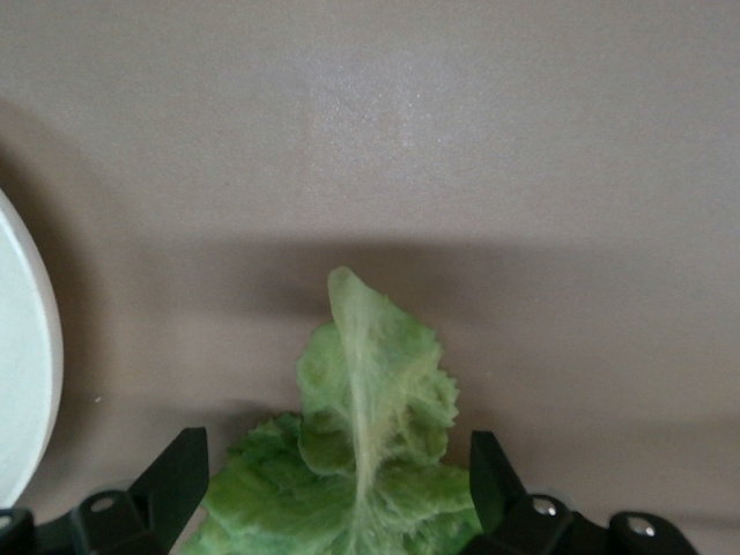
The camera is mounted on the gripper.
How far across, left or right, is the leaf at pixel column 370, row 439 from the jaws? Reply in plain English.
0.010 metres right, approximately.
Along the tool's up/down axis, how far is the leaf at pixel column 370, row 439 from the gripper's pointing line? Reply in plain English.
Nudge it 0.002 metres up.
